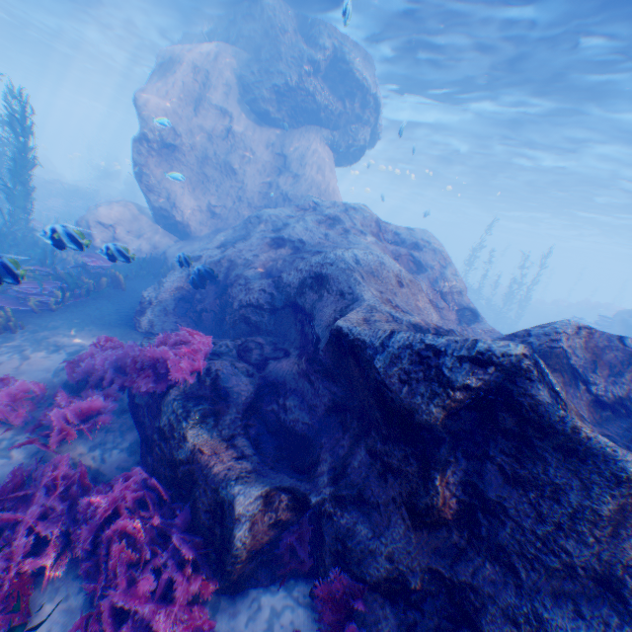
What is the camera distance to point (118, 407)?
5.62 meters

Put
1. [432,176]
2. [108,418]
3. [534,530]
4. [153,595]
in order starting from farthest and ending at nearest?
[432,176] > [108,418] > [153,595] > [534,530]

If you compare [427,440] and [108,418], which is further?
[108,418]

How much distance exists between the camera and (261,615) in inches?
143

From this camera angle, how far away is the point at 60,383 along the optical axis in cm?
581

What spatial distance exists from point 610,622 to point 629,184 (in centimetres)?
2985

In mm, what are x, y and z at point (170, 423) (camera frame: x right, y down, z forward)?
(-2078, 1528, 4508)

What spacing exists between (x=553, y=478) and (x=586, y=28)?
14.6 metres

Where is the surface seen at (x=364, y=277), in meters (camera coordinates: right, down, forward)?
(0.95, -0.74, 6.14)

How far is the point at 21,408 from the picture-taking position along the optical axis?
499 cm

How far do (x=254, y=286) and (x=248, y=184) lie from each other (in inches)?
330

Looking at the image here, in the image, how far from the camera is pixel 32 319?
777 centimetres

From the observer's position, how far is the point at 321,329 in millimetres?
5582

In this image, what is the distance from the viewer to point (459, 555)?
315 centimetres

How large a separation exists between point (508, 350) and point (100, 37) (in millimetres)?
32619

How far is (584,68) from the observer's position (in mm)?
12133

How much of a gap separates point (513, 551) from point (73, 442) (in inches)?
235

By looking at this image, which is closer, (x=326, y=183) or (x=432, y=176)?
(x=326, y=183)

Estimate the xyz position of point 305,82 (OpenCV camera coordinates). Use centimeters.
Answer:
(-44, -994, 1345)

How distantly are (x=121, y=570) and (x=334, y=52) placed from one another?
17624 mm

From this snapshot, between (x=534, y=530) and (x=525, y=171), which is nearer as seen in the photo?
(x=534, y=530)

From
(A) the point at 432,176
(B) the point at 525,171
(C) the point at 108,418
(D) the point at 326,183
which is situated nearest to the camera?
(C) the point at 108,418

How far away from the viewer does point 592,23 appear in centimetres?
1003
